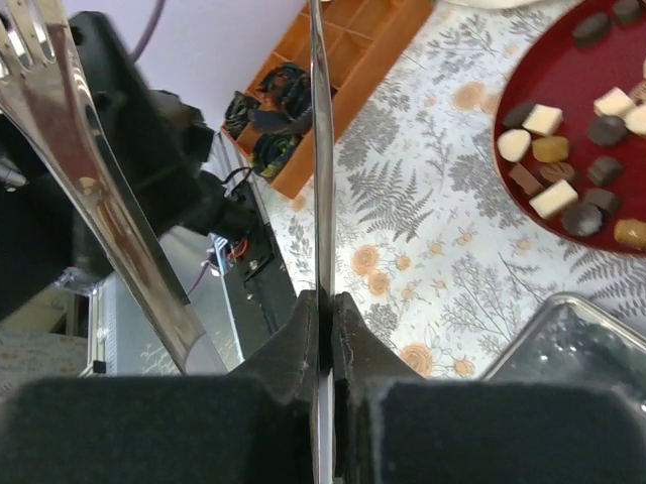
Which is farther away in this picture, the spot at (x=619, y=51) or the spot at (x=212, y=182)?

spot at (x=212, y=182)

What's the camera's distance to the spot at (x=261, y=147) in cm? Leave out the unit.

69.4

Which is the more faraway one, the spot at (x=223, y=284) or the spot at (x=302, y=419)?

spot at (x=223, y=284)

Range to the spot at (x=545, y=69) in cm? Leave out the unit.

46.6

